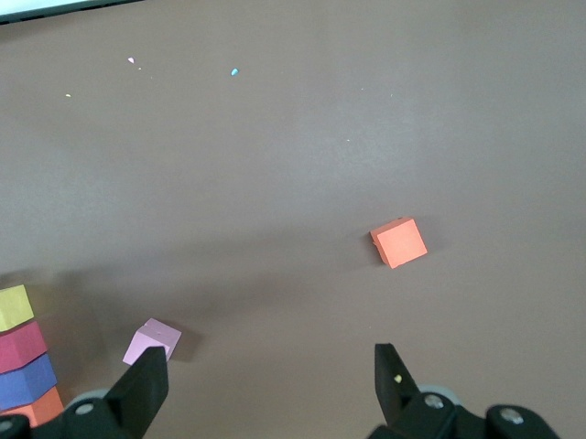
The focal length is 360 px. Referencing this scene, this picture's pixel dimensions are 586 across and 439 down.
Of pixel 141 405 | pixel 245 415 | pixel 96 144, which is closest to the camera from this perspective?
pixel 141 405

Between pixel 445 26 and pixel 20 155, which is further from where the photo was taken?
pixel 20 155

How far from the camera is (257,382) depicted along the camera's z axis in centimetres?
64.2

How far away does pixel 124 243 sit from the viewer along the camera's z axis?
62.3cm

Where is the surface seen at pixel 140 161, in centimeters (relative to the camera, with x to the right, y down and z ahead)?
(-26.7, -10.3, 60.9)

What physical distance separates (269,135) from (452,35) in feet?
1.116

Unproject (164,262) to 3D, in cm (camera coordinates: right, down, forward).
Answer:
(-23.1, 7.3, 62.4)

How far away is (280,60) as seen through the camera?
585 mm

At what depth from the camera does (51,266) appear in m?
0.632

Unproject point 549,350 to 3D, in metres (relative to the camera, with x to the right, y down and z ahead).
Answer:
(0.449, 0.229, 0.618)

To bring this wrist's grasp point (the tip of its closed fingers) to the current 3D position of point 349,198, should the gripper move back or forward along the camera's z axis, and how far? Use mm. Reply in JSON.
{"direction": "forward", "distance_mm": 440}

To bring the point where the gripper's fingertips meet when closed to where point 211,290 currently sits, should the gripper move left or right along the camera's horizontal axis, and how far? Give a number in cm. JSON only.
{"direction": "left", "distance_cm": 13.6}

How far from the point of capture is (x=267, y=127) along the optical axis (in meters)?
0.597

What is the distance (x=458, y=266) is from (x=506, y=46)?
37.1cm

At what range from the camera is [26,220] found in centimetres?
62.5

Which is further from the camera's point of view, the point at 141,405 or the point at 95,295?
the point at 95,295

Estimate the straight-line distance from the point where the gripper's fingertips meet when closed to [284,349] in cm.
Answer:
50.1

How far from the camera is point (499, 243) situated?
60.2 centimetres

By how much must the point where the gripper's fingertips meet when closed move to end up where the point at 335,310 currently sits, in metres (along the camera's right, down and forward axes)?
(0.082, 0.098, 0.460)

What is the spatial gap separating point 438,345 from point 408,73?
0.470 metres

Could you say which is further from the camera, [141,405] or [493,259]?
[493,259]

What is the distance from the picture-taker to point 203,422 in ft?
2.144

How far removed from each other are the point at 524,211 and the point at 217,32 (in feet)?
1.958

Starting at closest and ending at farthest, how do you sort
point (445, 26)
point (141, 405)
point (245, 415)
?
1. point (141, 405)
2. point (445, 26)
3. point (245, 415)

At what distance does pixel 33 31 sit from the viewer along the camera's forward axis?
59.4 centimetres

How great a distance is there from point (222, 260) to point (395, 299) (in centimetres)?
31.0

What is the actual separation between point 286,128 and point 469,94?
30.7 cm
